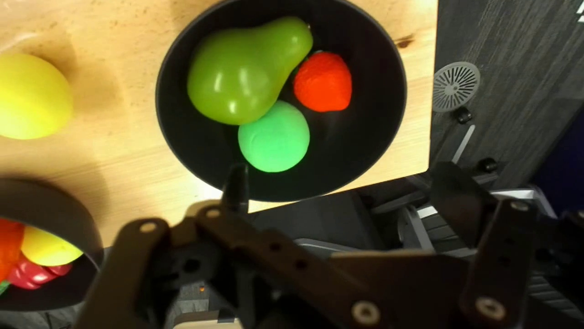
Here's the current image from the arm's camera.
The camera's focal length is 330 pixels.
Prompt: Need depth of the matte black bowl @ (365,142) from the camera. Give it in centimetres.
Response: It's roughly 28.1 cm from the lens.

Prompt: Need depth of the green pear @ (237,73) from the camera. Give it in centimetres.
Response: It's roughly 21.4 cm from the lens.

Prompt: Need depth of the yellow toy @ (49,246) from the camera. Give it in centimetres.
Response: It's roughly 30.7 cm from the lens.

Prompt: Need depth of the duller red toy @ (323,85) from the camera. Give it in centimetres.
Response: It's roughly 24.4 cm from the lens.

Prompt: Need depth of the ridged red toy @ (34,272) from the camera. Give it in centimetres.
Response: It's roughly 34.5 cm from the lens.

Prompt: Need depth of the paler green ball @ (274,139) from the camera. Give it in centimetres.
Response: It's roughly 25.6 cm from the lens.

